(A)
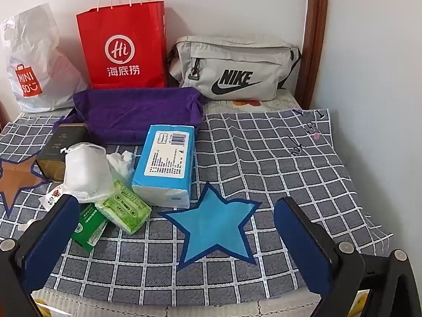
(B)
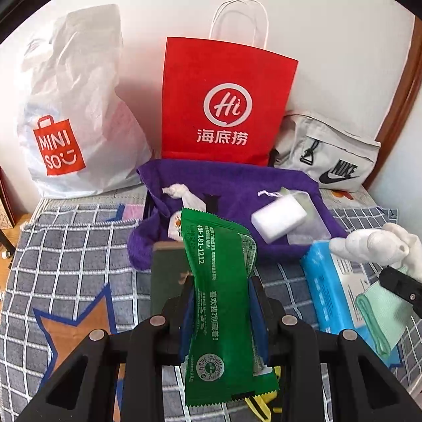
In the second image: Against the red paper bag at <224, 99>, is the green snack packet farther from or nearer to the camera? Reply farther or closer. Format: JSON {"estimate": "closer"}
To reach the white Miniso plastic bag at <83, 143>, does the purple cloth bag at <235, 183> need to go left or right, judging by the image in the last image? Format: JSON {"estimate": "left"}
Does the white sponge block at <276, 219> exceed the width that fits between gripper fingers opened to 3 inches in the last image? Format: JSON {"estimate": false}
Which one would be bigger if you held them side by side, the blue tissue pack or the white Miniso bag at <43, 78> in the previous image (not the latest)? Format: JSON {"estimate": "white Miniso bag"}
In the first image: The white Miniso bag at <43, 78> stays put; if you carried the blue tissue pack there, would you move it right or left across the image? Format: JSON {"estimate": "left"}
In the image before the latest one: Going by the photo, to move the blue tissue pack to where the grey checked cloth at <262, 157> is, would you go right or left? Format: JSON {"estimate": "right"}
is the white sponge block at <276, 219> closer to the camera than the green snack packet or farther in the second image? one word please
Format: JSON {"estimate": "farther"}
